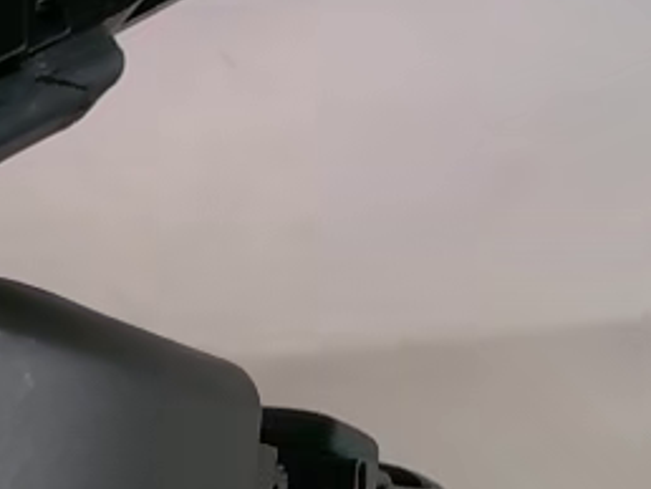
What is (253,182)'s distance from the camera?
484mm

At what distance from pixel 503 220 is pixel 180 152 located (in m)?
0.211

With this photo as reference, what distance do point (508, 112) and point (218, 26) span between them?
0.529 feet

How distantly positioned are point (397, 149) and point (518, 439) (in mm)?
313

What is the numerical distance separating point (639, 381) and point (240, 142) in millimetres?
419

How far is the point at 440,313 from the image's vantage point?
0.691m

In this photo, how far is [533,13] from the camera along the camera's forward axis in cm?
40.3

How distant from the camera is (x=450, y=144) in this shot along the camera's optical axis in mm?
487

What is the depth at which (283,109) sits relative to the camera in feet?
1.408

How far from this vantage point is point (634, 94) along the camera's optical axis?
47.4cm

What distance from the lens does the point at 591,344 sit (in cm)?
75.3

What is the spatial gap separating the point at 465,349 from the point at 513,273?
0.346 ft

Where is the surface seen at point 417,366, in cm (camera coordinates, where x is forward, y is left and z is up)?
(72.8, -6.2, -8.4)

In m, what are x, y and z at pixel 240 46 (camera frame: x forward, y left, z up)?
(0.381, 0.033, 0.077)

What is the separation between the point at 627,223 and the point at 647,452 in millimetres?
204

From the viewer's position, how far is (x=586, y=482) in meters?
0.717

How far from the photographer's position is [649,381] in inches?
29.53

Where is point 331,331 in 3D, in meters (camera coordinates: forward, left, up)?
(0.673, -0.002, -0.056)
